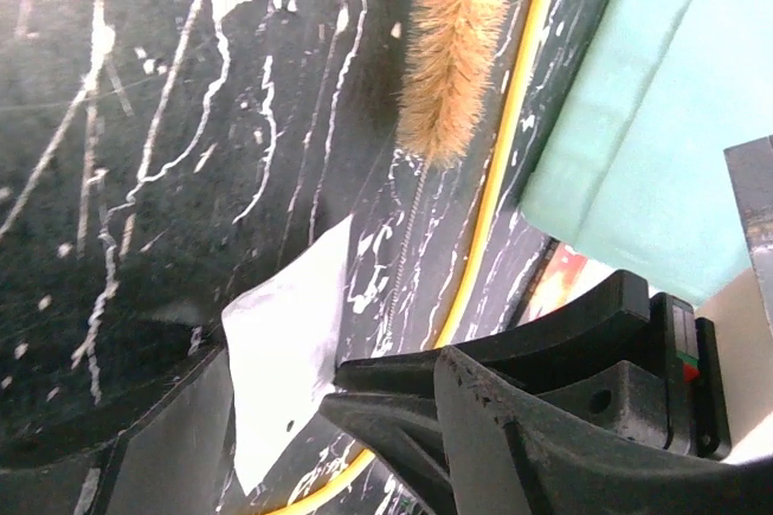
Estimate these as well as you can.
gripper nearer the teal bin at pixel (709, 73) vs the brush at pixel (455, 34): The brush.
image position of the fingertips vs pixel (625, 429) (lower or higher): Higher.
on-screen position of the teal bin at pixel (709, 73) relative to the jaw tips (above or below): Above.
